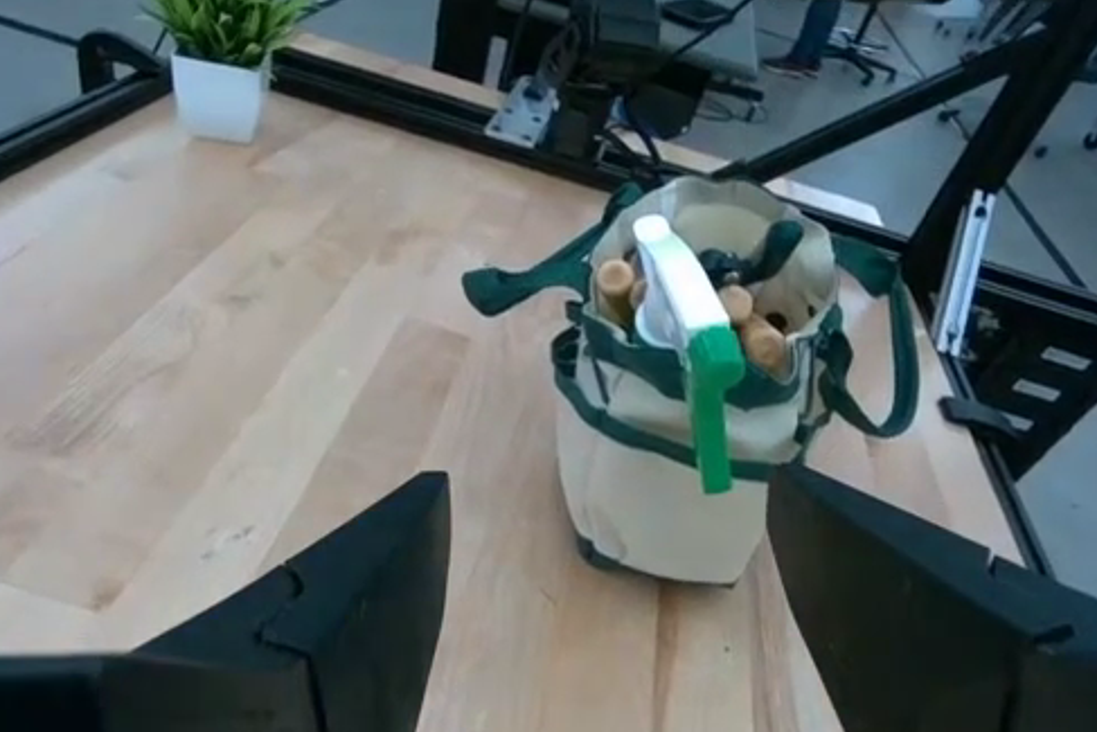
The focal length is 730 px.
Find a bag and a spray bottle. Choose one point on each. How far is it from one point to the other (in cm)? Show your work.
Bag: at (667, 530), depth: about 32.6 cm
Spray bottle: at (681, 323), depth: about 23.4 cm
Gap in the image plane: about 8.8 cm
Depth gap = 32.6 - 23.4 = 9.2 cm
Total distance = sqrt(gap in the image plane^2 + depth gap^2) = sqrt(8.8^2 + 9.2^2) = 12.7 cm
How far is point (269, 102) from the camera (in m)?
0.707
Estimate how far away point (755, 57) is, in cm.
101.0
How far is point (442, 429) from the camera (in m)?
0.428
